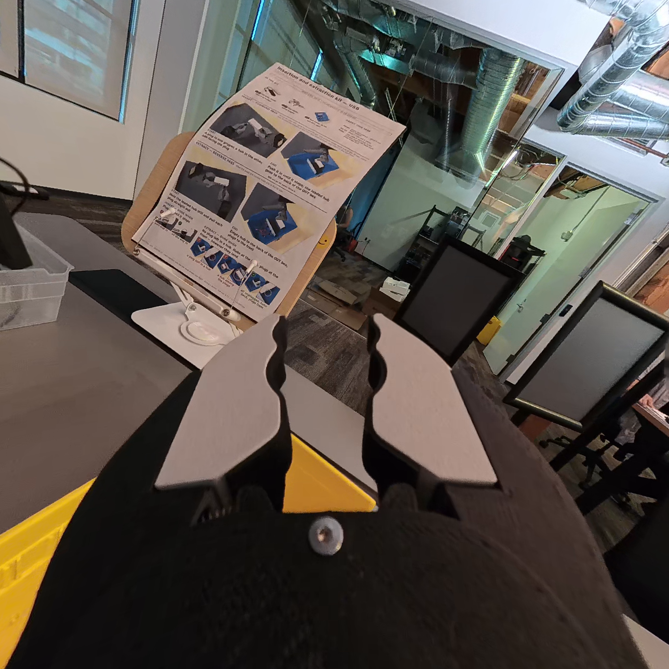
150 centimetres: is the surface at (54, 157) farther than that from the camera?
yes
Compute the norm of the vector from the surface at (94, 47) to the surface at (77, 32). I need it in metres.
Close to 0.132 metres.
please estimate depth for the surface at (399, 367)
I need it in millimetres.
Looks like 95 millimetres.
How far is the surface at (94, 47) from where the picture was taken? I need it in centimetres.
Maybe 230.6 centimetres.
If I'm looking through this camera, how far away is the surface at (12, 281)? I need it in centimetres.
About 37.2 centimetres from the camera.
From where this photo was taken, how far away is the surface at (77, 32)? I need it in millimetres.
Maybe 2176 millimetres.
